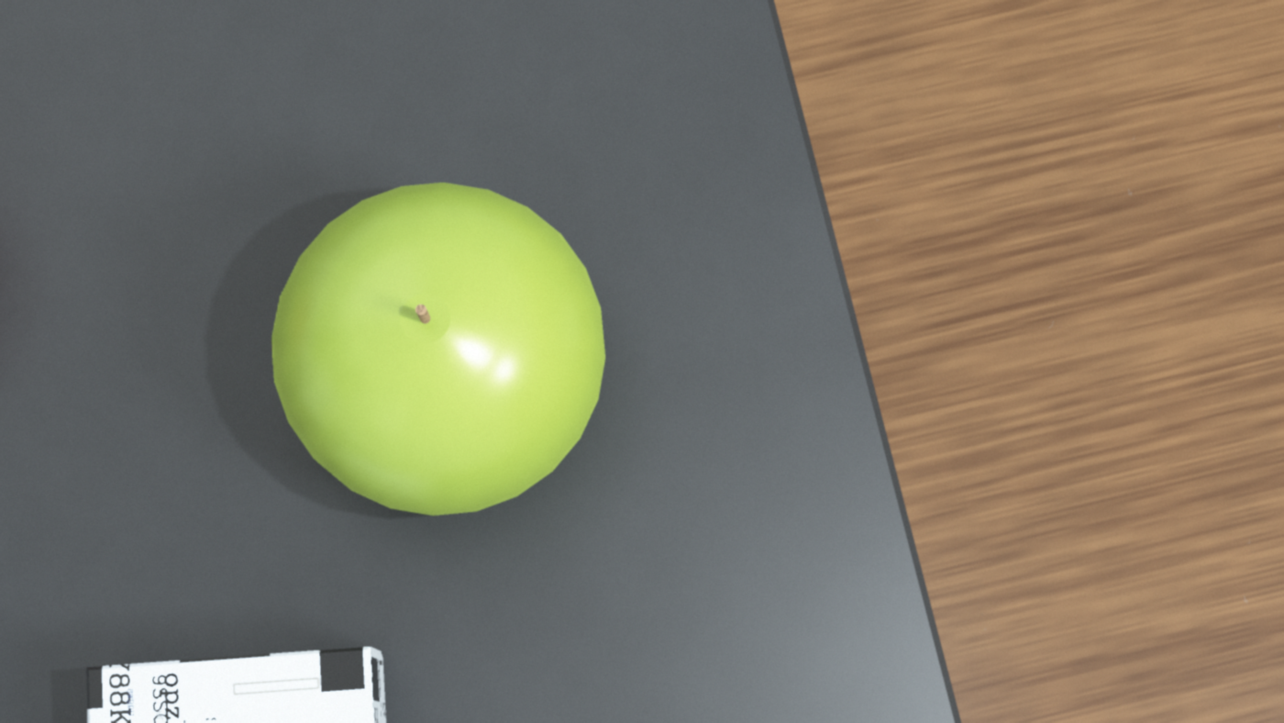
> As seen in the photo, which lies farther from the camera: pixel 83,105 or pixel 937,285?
I think pixel 937,285.
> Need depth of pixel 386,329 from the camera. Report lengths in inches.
I'd estimate 20.3 inches.
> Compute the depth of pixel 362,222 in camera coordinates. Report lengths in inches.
Looks like 20.9 inches.
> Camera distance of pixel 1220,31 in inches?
About 57.6 inches.
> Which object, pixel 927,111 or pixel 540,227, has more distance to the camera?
Pixel 927,111.
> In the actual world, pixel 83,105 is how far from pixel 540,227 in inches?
I'd say 5.7 inches.
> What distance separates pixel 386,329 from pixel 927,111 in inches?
Roughly 38.7 inches in a straight line.
